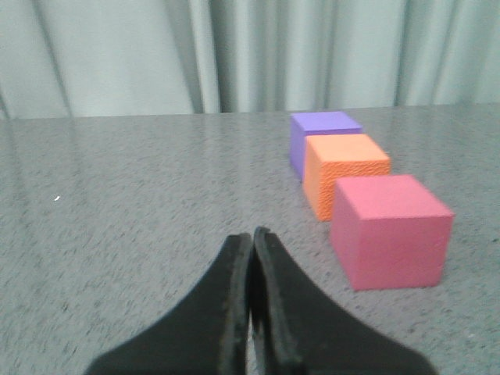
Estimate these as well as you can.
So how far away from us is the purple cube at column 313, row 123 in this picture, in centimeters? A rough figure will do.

About 41 centimeters

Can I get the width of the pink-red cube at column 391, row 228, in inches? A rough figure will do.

About 3 inches

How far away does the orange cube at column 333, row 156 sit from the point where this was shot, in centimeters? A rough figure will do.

About 33 centimeters

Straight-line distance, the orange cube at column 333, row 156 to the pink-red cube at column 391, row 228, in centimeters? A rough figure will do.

About 10 centimeters

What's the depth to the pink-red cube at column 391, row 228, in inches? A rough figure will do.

About 10 inches

